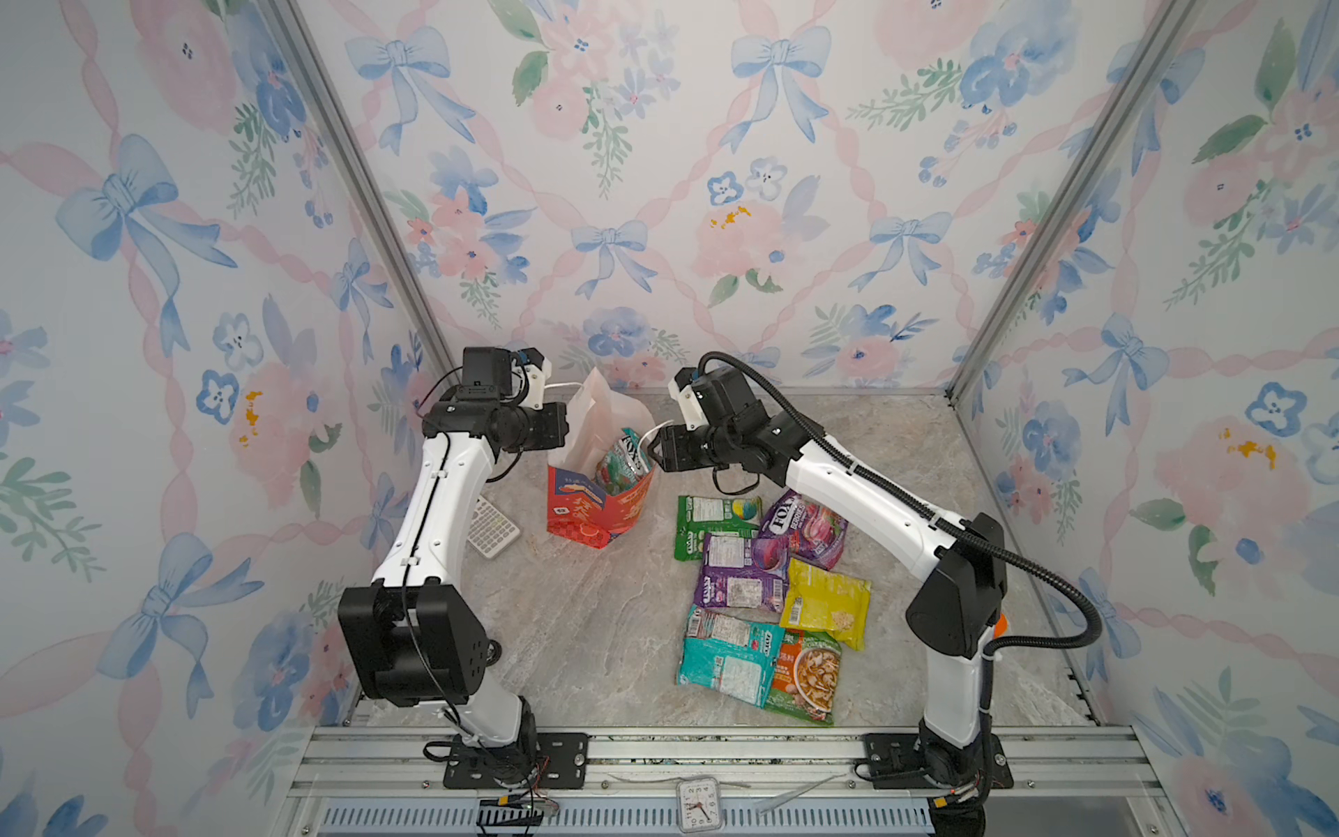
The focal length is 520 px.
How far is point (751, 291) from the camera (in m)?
1.069
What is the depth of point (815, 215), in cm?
95.0
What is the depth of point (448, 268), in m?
1.019
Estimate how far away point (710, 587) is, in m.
0.905
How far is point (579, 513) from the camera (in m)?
0.929
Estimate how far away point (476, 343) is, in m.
1.163
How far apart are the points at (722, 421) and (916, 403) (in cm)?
75.7
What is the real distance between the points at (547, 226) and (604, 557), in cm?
62.0
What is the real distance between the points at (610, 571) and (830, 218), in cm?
76.1
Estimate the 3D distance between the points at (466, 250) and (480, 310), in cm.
13.0
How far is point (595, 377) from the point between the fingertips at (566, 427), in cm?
11.0
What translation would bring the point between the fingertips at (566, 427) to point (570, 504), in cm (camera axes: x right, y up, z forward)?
-0.3, -12.9, 4.0
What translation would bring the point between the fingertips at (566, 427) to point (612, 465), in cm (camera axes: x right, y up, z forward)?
6.0, -6.6, 11.6
